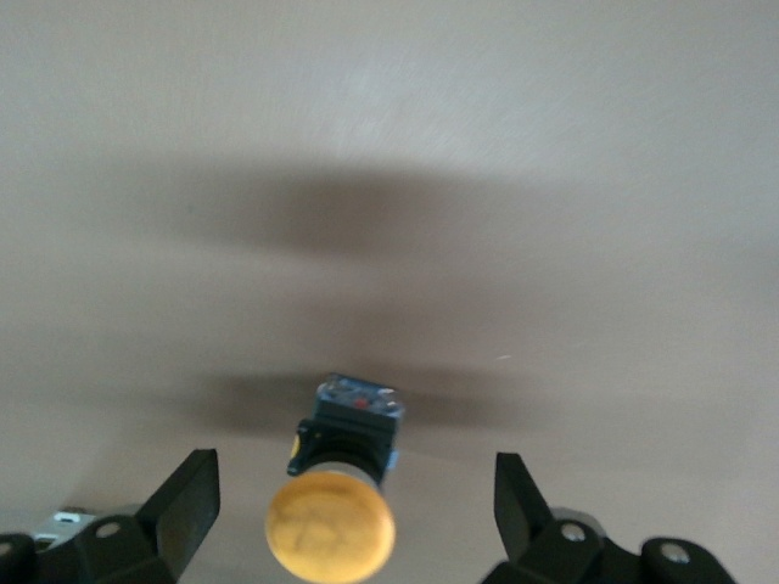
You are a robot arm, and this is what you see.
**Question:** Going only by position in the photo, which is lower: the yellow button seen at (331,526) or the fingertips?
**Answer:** The yellow button seen at (331,526) is lower in the photo.

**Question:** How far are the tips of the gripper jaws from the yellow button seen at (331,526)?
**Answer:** The yellow button seen at (331,526) is 29 millimeters away.

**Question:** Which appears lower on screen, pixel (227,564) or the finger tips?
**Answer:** Pixel (227,564) is lower in the image.

